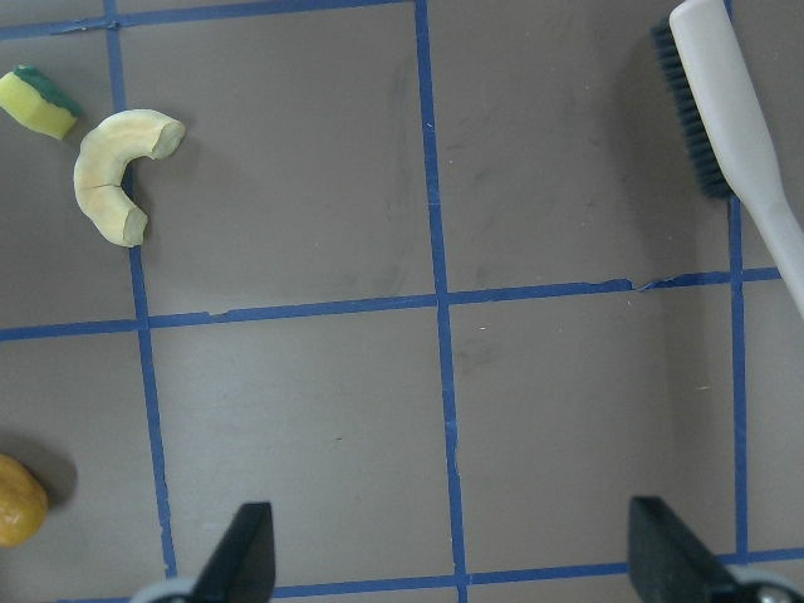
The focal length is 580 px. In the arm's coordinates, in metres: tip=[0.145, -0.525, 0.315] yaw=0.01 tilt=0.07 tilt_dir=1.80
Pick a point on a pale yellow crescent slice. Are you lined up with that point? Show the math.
Pale yellow crescent slice: pixel (117, 176)
Going straight down, the gripper lands at: (427, 362)
Gap right in the picture ≈ -0.236 m
Gap up in the picture ≈ 0.152 m
Picture right, in the arm's axes = (cos(yaw), sin(yaw)) = (cos(0.01), sin(0.01)) = (1.000, 0.010)
Picture up, in the arm's axes = (-sin(yaw), cos(yaw)) = (-0.010, 1.000)
Move = gap right × picture right + gap up × picture up = -0.236 × (1.000, 0.010) + 0.152 × (-0.010, 1.000) = (-0.238, 0.150) m
Target = tip + move = (0.145, -0.525) + (-0.238, 0.150) = (-0.093, -0.375) m
Length of the move = √((-0.238)² + 0.150²) = 0.281 m
Lined up (within 0.02 m)? 0.281 ≥ 0.02, so no
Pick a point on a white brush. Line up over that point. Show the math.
White brush: pixel (741, 140)
Going straight down, the gripper lands at: (427, 362)
Gap right in the picture ≈ 0.225 m
Gap up in the picture ≈ 0.162 m
Picture right, in the arm's axes = (cos(yaw), sin(yaw)) = (cos(0.01), sin(0.01)) = (1.000, 0.010)
Picture up, in the arm's axes = (-sin(yaw), cos(yaw)) = (-0.010, 1.000)
Move = gap right × picture right + gap up × picture up = 0.225 × (1.000, 0.010) + 0.162 × (-0.010, 1.000) = (0.223, 0.164) m
Target = tip + move = (0.145, -0.525) + (0.223, 0.164) = (0.368, -0.361) m
Length of the move = √(0.223² + 0.164²) = 0.277 m
Lined up before the move (within 0.02 m)? 0.277 ≥ 0.02, so no
